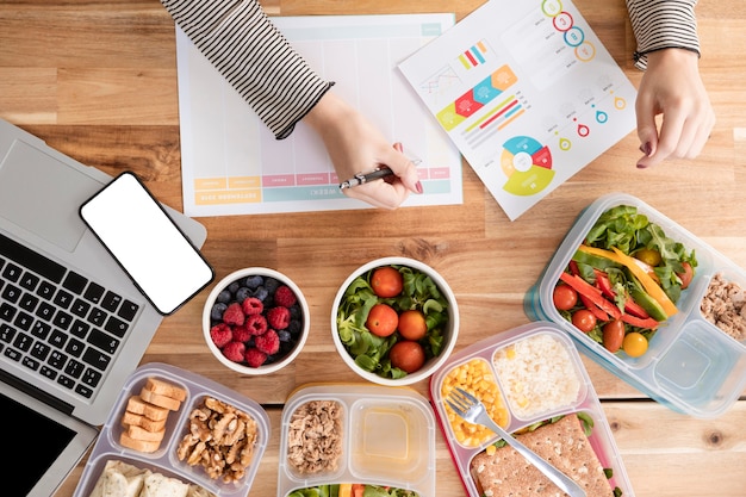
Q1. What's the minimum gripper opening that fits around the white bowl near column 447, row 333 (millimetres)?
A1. 132 millimetres or so.

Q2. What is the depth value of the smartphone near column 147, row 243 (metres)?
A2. 1.033 metres, roughly.

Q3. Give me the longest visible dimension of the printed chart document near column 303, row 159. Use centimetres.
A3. Around 32.2 centimetres long.

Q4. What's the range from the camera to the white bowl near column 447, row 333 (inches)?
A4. About 41.4 inches.

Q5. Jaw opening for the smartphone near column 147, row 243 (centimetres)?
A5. Something like 7.1 centimetres.

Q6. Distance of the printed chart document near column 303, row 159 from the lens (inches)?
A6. Its depth is about 42.0 inches.

